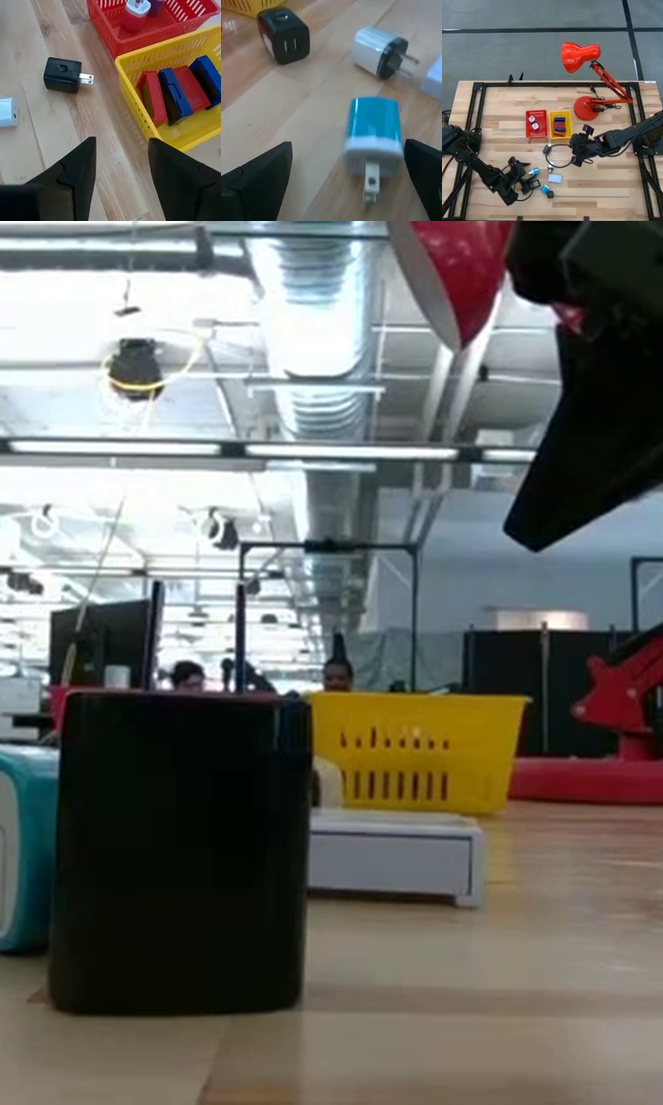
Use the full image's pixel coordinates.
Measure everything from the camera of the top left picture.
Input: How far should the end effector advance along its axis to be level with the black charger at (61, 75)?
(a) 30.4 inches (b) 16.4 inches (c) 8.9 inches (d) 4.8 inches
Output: d
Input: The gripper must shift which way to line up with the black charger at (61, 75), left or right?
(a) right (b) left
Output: b
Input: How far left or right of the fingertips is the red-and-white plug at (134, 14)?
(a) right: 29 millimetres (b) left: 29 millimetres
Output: a
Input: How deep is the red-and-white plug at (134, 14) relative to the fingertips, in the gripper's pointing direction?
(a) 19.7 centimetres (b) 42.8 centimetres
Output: a
